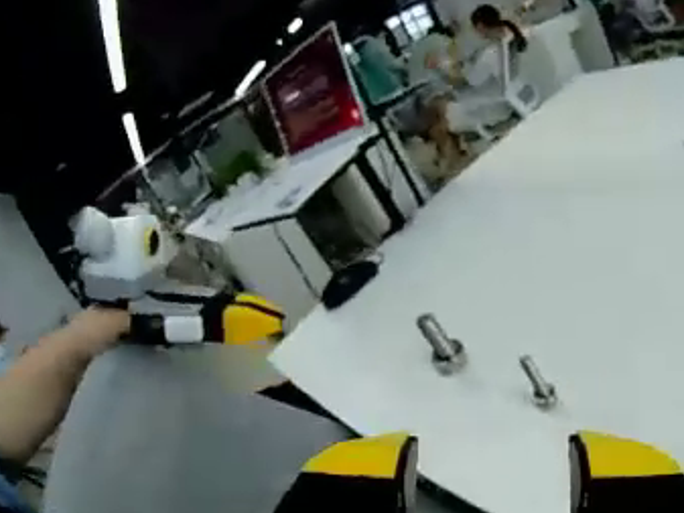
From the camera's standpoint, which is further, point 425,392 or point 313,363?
point 313,363

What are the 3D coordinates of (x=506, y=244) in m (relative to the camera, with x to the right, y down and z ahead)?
(0.225, -0.017, 0.558)

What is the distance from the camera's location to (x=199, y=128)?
5070 millimetres

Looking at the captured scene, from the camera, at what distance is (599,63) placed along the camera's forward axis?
3284 millimetres

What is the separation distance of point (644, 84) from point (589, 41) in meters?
3.395

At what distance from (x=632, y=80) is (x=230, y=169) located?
11.688 feet

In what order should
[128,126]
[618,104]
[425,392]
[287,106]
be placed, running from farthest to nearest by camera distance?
[128,126] → [287,106] → [618,104] → [425,392]

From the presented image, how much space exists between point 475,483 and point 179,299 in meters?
0.291

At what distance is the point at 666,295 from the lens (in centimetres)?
31.0

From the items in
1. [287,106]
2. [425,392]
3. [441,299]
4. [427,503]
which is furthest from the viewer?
[287,106]

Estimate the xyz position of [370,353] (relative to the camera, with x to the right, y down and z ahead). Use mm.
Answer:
(33, 124, 538)

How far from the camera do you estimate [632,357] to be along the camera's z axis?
0.944 ft

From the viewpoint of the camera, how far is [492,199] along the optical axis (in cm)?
70.6

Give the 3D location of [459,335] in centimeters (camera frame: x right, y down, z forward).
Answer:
(12.9, 9.0, 46.2)

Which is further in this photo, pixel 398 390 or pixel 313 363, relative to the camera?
pixel 313 363

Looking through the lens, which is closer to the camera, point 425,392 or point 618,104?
point 425,392

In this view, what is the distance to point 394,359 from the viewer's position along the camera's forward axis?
49.6cm

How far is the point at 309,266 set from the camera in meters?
2.476

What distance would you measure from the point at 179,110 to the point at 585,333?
556.8 cm

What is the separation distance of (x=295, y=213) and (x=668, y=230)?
0.574 meters

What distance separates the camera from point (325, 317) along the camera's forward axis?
0.697m

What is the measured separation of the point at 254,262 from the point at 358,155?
1.701 meters

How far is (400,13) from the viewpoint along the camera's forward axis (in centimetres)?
484.9
